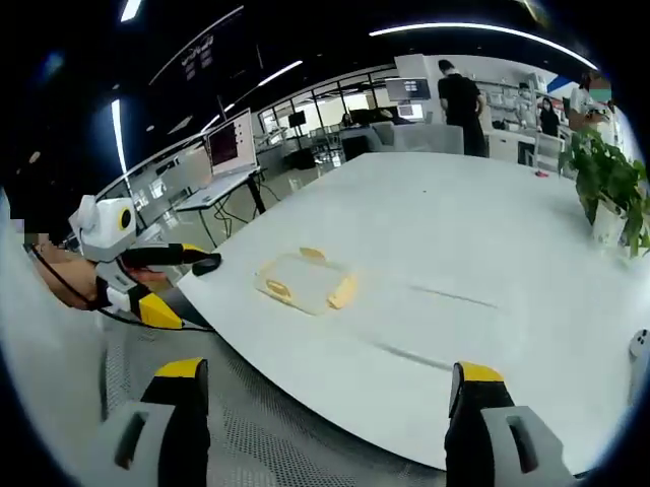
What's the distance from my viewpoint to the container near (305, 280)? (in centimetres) 37.4
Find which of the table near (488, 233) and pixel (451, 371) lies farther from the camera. table near (488, 233)
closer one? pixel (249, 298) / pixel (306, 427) pixel (306, 427)
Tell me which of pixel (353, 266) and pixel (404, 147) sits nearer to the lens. pixel (353, 266)
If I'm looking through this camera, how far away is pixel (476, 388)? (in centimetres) 6.1
